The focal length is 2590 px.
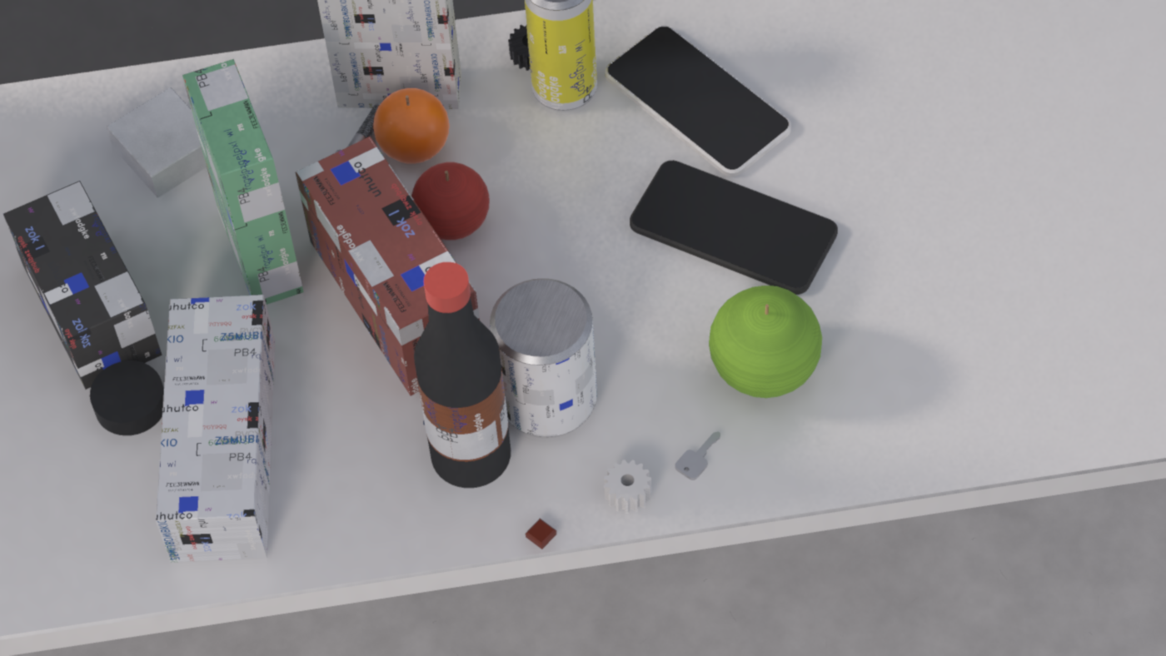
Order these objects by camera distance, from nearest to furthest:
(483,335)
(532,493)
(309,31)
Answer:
1. (483,335)
2. (532,493)
3. (309,31)

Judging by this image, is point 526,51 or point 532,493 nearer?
point 532,493

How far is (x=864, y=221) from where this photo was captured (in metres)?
2.026

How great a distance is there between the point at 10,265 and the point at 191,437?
0.268 m

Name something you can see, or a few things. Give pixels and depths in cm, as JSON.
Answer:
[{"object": "phone", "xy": [698, 101], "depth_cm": 208.5}, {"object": "can", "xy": [545, 356], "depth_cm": 183.8}]

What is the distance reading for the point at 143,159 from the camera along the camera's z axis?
80.59 inches

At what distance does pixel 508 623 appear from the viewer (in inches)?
102.86

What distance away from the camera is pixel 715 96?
208.7cm

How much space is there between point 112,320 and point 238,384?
0.364 ft

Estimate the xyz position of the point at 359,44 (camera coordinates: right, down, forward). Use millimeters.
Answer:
(-176, -223, 2034)

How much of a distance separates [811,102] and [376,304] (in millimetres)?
417

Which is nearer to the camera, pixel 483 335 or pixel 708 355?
pixel 483 335

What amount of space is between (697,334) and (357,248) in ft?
0.881

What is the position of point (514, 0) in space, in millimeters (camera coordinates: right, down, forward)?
(-66, -314, 2483)

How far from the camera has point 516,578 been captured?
2640 millimetres

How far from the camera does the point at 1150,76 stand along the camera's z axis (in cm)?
209.3

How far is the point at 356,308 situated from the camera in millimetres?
1988

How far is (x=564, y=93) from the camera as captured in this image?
2.072 meters
